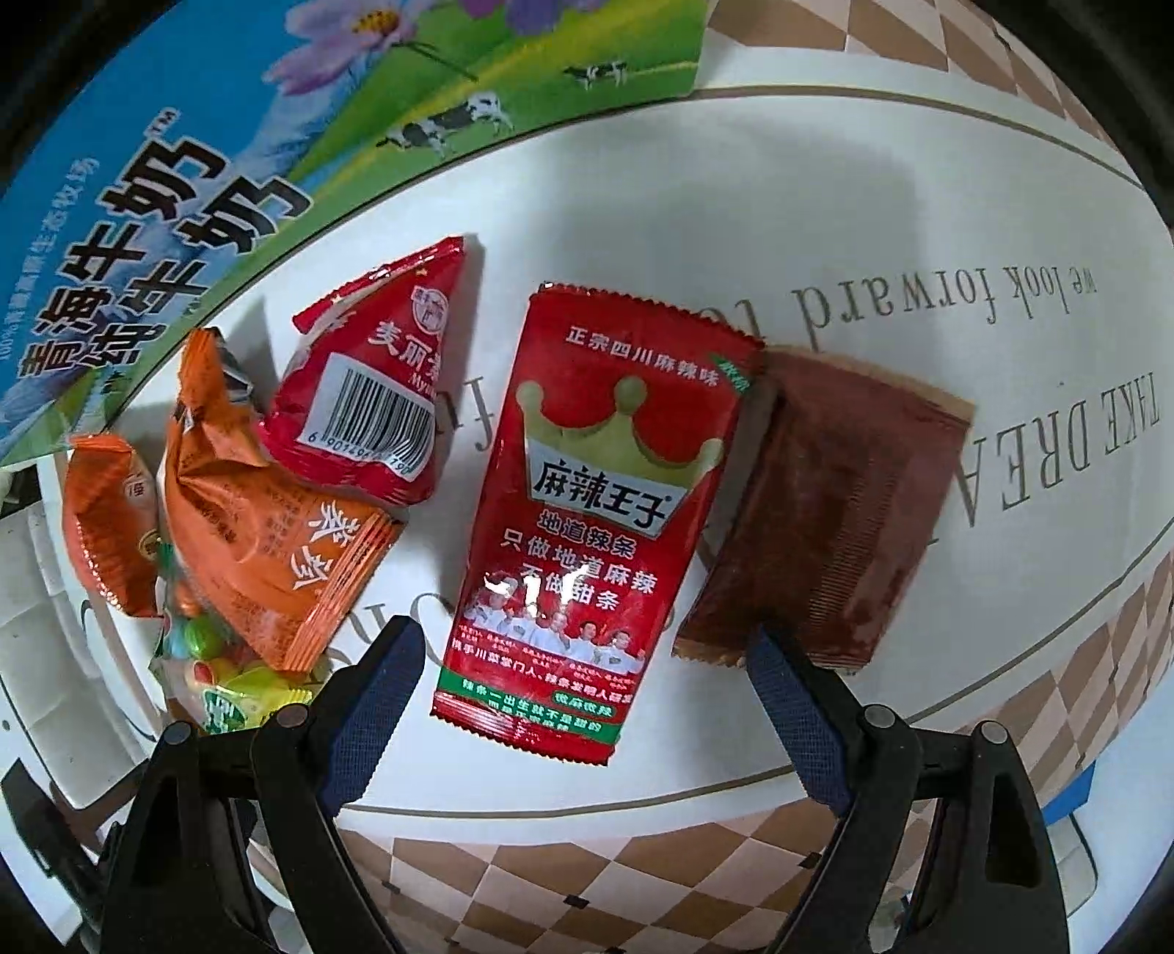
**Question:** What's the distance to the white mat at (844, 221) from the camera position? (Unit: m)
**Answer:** 0.094 meters

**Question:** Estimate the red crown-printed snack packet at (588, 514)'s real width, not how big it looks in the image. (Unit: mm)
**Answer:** 52 millimeters

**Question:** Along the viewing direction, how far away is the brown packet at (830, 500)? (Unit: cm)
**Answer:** 9.7 centimeters

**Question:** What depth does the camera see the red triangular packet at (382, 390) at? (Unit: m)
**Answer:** 0.094 meters

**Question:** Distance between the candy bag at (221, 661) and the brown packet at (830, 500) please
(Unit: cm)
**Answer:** 20.4 centimeters

